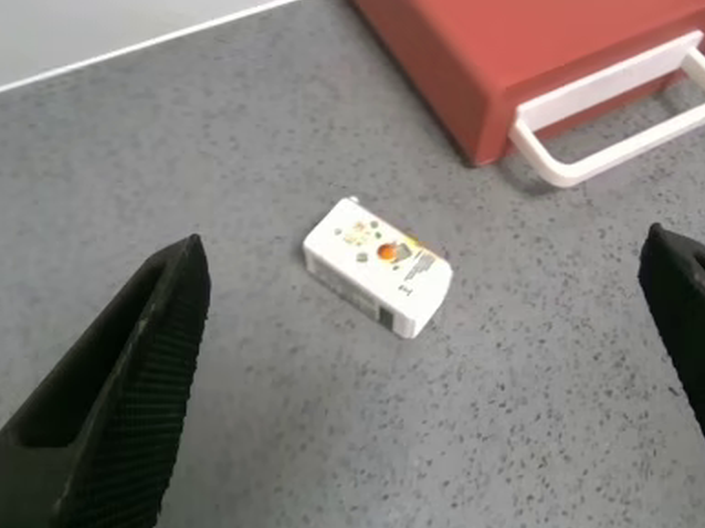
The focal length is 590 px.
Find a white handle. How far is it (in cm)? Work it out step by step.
Position in the image: (574, 97)
Edge pixels: (602, 71), (639, 153)
Apparent span = sqrt((639 - 602)^2 + (153 - 71)^2) = 90 px
Real span: about 5.9 cm
Depth = focal length * real span / apparent span = 590 * 5.9 / 90 = 38.7 cm
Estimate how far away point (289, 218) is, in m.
0.392
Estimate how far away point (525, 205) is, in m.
0.398
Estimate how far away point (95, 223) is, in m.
0.390
